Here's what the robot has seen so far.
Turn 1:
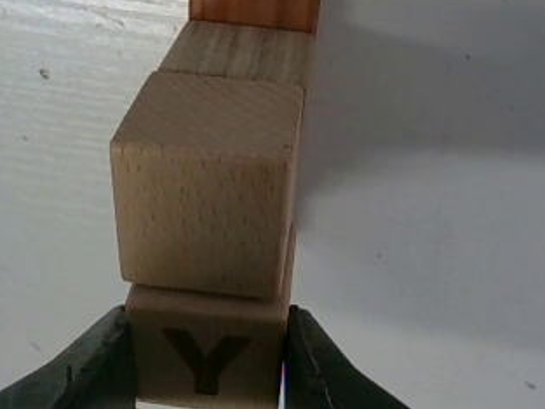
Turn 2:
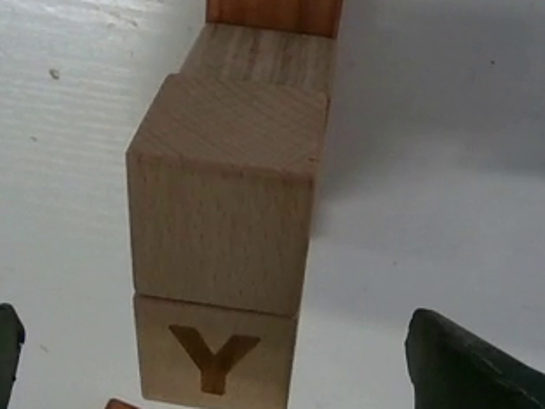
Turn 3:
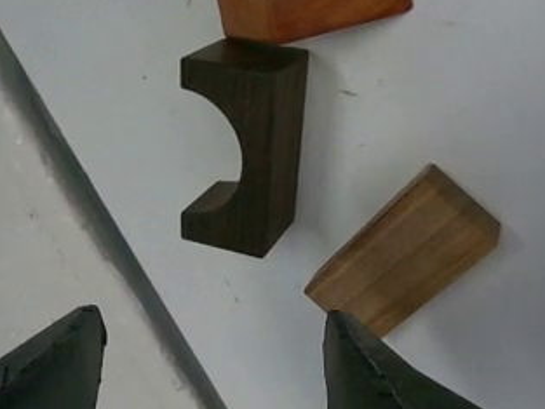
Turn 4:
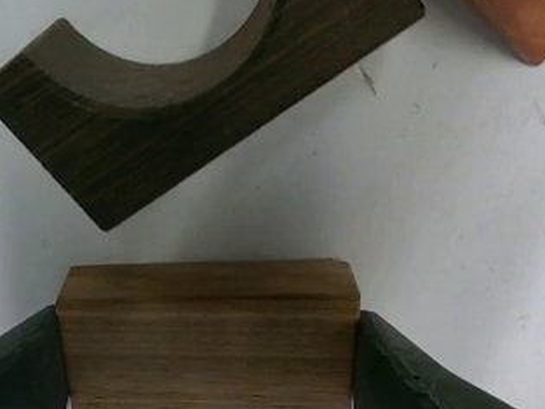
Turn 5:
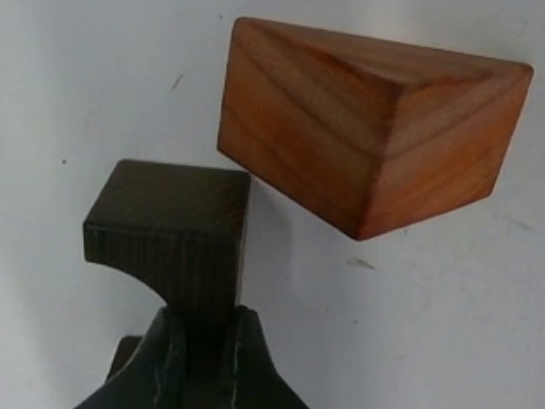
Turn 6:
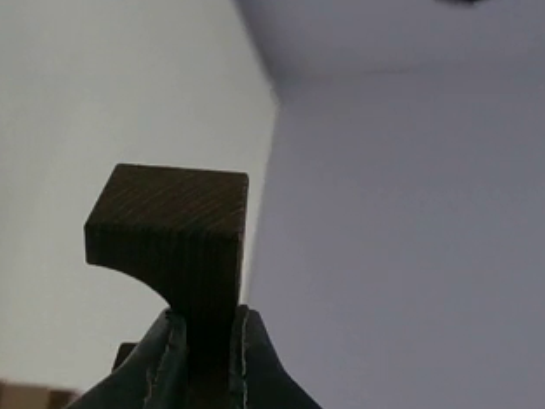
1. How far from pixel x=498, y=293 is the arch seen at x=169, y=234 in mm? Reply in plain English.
The real-world distance between the arch seen at x=169, y=234 and pixel x=498, y=293 is approximately 710 mm.
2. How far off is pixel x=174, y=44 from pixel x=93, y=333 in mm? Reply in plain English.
The actual distance between pixel x=93, y=333 and pixel x=174, y=44 is close to 303 mm.
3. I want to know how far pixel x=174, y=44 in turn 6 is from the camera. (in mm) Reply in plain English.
The scene depth at pixel x=174, y=44 in turn 6 is 675 mm.
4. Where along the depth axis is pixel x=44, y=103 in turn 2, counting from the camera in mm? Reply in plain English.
The depth of pixel x=44, y=103 in turn 2 is 188 mm.
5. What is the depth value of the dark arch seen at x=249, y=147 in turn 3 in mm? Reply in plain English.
The photo places the dark arch seen at x=249, y=147 in turn 3 at a depth of 200 mm.
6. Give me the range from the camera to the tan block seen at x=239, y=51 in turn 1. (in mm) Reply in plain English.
The scene depth at the tan block seen at x=239, y=51 in turn 1 is 144 mm.
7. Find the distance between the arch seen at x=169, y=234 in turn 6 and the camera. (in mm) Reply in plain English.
The scene depth at the arch seen at x=169, y=234 in turn 6 is 127 mm.
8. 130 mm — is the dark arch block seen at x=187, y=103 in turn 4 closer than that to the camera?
Yes
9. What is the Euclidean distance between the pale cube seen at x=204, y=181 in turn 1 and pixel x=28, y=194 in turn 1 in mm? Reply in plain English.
The real-world distance between the pale cube seen at x=204, y=181 in turn 1 and pixel x=28, y=194 in turn 1 is approximately 117 mm.
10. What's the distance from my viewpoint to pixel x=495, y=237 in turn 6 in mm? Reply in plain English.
Pixel x=495, y=237 in turn 6 has a depth from the camera of 812 mm.
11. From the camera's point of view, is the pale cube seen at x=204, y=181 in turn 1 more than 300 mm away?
No
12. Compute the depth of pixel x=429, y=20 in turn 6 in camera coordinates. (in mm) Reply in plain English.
Pixel x=429, y=20 in turn 6 lies at roughly 893 mm from the camera.
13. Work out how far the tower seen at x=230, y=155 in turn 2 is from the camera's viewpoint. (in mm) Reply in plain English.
The photo places the tower seen at x=230, y=155 in turn 2 at a depth of 108 mm.
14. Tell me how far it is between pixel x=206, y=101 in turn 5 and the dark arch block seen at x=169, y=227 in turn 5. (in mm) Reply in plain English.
The real-world distance between pixel x=206, y=101 in turn 5 and the dark arch block seen at x=169, y=227 in turn 5 is approximately 31 mm.
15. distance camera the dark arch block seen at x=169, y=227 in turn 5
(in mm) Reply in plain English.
Looking through the camera, the dark arch block seen at x=169, y=227 in turn 5 is about 128 mm away.
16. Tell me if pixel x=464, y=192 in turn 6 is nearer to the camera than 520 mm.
No
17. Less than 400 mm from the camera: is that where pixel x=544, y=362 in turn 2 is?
Yes
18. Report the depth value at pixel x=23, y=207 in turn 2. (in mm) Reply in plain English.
Measured from the camera, pixel x=23, y=207 in turn 2 is 210 mm away.
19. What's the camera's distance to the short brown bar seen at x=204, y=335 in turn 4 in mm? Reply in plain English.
The distance from the camera to the short brown bar seen at x=204, y=335 in turn 4 is 132 mm.
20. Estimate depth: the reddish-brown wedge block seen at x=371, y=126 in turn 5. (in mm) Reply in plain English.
Relative to the camera, the reddish-brown wedge block seen at x=371, y=126 in turn 5 sits at a depth of 115 mm.
